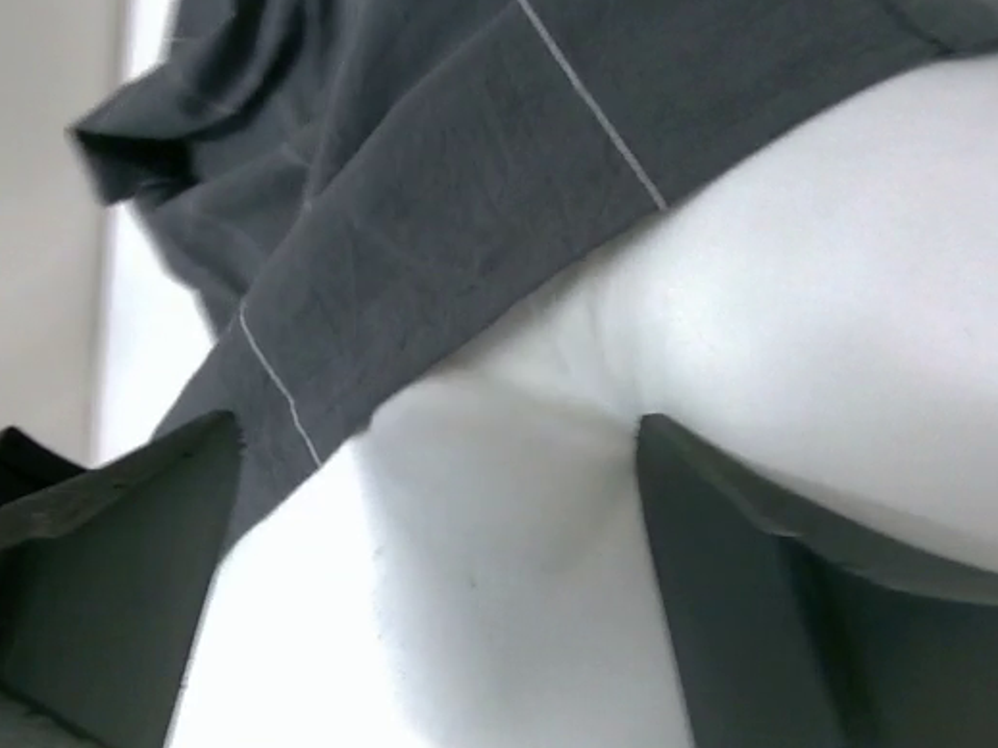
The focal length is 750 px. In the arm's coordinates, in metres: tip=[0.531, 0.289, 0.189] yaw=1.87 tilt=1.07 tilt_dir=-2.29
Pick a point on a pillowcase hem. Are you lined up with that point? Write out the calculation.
Pillowcase hem: at (410, 377)
Spot straight below the gripper: (504, 418)
Gap right in the picture ≈ -0.011 m
Gap up in the picture ≈ 0.010 m
Picture right, in the arm's axes = (cos(yaw), sin(yaw)) = (cos(1.87), sin(1.87)) = (-0.295, 0.956)
Picture up, in the arm's axes = (-sin(yaw), cos(yaw)) = (-0.956, -0.295)
Move = gap right * picture right + gap up * picture up = -0.011 * (-0.295, 0.956) + 0.010 * (-0.956, -0.295) = (-0.006, -0.013) m
Target = tip + move = (0.531, 0.289) + (-0.006, -0.013) = (0.525, 0.276) m
Distance to move = sqrt((-0.006)^2 + (-0.013)^2) = 0.014 m
Lined up (within 0.02 m)? 0.014 < 0.02, so yes
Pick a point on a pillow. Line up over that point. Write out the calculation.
Pillow: at (795, 299)
Spot straight below the gripper: (504, 418)
Gap right in the picture ≈ 0.060 m
Gap up in the picture ≈ 0.025 m
Picture right, in the arm's axes = (cos(yaw), sin(yaw)) = (cos(1.87), sin(1.87)) = (-0.295, 0.956)
Picture up, in the arm's axes = (-sin(yaw), cos(yaw)) = (-0.956, -0.295)
Move = gap right * picture right + gap up * picture up = 0.060 * (-0.295, 0.956) + 0.025 * (-0.956, -0.295) = (-0.042, 0.050) m
Target = tip + move = (0.531, 0.289) + (-0.042, 0.050) = (0.489, 0.339) m
Distance to move = sqrt((-0.042)^2 + 0.050^2) = 0.065 m
Lined up already (within 0.02 m)? 0.065 >= 0.02, so no
